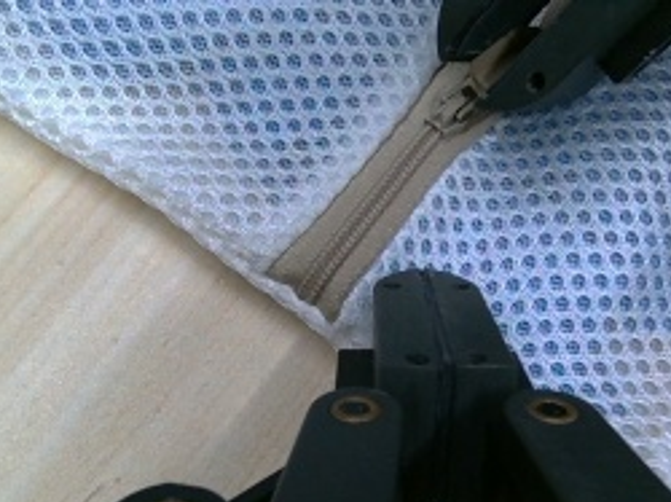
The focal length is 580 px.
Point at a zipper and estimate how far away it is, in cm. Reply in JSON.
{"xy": [320, 267], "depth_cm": 11.1}
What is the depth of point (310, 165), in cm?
11.7
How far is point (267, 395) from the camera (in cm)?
10.8
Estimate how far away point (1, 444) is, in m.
0.099
